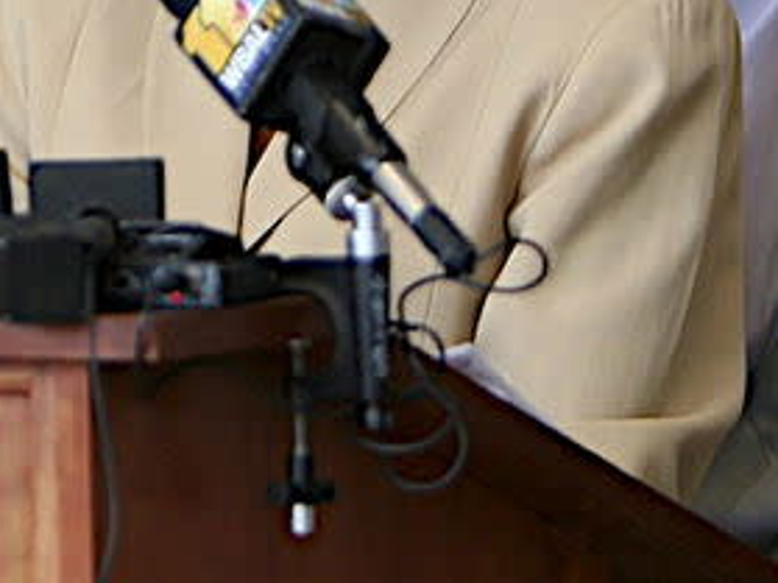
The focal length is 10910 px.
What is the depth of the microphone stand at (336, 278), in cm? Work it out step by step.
Edge pixels: (289, 140), (382, 430)
Real span ~ 15.7 cm
Span in pixels = sqrt((382 - 289)**2 + (430 - 140)**2) = 305 px
Depth = focal length * real span / span in pixels = 10910 * 15.7 / 305 = 561.6 cm
